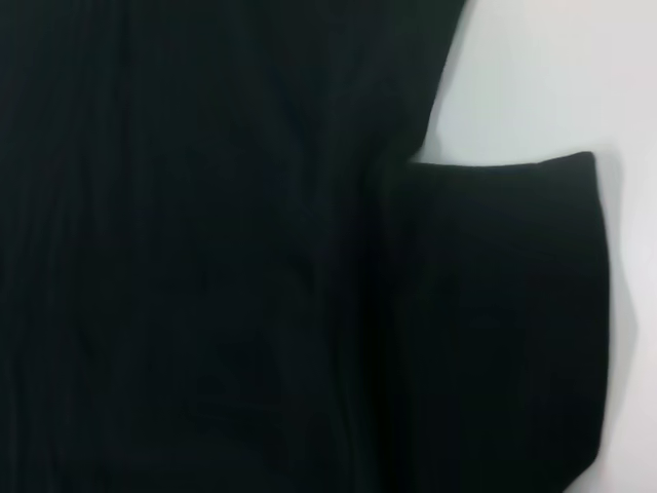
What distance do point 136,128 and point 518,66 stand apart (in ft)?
0.712

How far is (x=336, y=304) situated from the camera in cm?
25.7

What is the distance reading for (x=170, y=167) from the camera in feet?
1.098

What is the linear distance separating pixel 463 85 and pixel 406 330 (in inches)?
4.11

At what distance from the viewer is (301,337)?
0.262 m

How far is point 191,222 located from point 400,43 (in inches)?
5.26

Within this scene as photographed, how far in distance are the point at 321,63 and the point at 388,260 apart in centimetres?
10.9

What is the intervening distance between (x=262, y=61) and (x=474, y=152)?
132 mm

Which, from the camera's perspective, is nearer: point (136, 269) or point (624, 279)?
point (624, 279)

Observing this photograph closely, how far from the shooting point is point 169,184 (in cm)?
33.1

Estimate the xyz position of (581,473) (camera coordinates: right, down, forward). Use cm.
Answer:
(7.7, 7.1, 19.7)

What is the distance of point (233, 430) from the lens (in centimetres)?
26.7

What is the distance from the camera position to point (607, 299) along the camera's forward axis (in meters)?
0.207

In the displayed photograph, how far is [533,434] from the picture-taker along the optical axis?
20.7 cm

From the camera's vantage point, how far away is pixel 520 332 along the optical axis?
218 mm

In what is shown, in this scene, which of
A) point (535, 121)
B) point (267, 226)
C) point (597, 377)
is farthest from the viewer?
point (267, 226)

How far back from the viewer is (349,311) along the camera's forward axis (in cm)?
25.3

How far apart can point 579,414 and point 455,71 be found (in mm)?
145

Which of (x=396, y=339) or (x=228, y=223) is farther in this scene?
(x=228, y=223)

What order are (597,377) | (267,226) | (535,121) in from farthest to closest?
(267,226) → (535,121) → (597,377)

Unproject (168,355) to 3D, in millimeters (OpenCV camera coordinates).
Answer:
(-80, 51, 298)

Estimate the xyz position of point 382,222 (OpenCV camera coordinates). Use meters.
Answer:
(0.019, -0.011, 0.255)

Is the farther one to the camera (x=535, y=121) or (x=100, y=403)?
(x=100, y=403)
